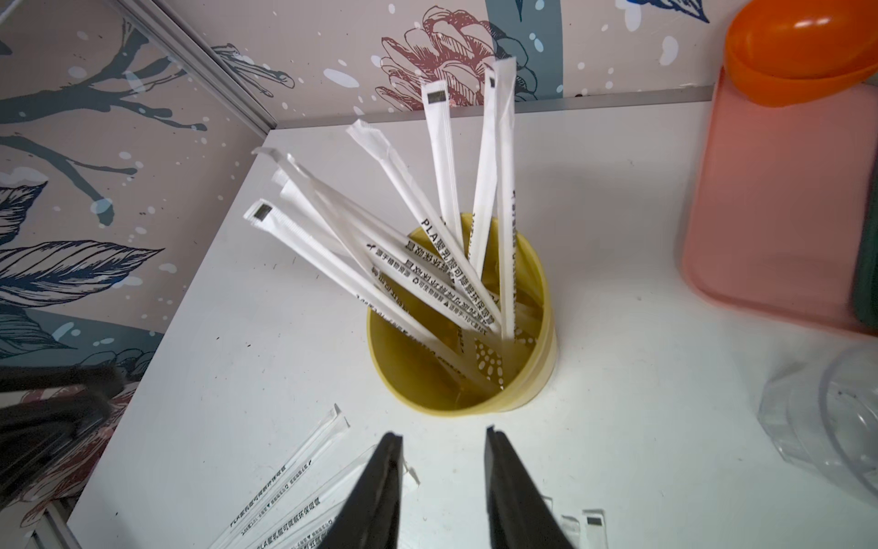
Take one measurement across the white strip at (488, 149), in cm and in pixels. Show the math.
Physical span ≈ 11.0 cm
Opposite edges: (477, 274), (495, 74)
Span in the image = √((495 − 477)² + (274 − 74)²) = 201 px
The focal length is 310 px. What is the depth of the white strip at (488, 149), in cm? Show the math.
Distance = focal length × physical span / span in the image = 310 × 11.0 / 201 = 17.0 cm
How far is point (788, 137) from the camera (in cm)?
28.3
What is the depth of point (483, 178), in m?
0.172
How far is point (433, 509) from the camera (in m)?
0.289
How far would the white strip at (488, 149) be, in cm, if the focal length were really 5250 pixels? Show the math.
Distance = focal length × physical span / span in the image = 5250 × 11.0 / 201 = 287.3 cm
